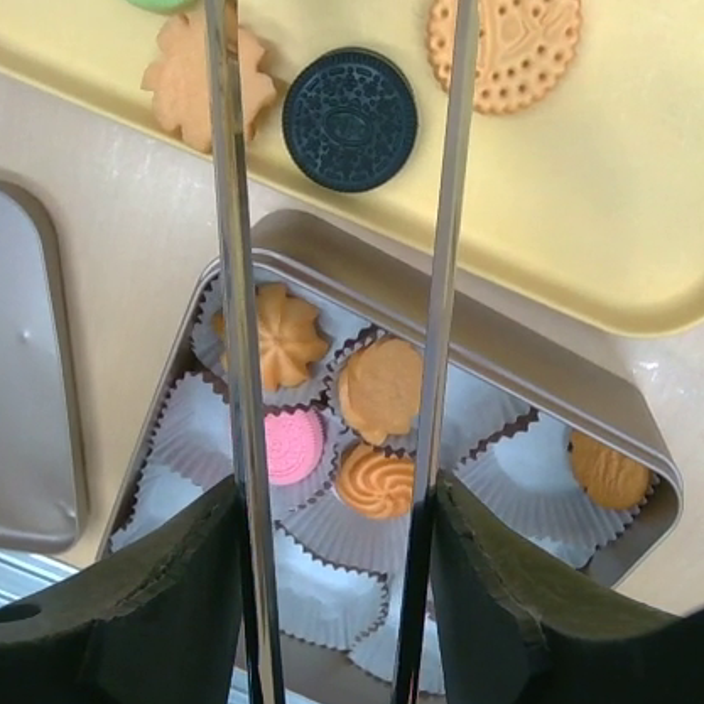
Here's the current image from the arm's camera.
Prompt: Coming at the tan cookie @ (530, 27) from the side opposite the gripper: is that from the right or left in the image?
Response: Right

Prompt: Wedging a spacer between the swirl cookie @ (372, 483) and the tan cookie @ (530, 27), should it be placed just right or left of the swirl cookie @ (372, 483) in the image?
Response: Right

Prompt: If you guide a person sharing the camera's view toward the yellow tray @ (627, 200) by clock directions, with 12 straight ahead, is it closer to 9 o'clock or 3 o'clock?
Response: 3 o'clock

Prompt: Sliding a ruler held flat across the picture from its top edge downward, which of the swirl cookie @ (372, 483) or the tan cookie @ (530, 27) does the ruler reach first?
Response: The tan cookie

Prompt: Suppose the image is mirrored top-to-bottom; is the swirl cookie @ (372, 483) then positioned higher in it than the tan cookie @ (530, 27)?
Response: Yes

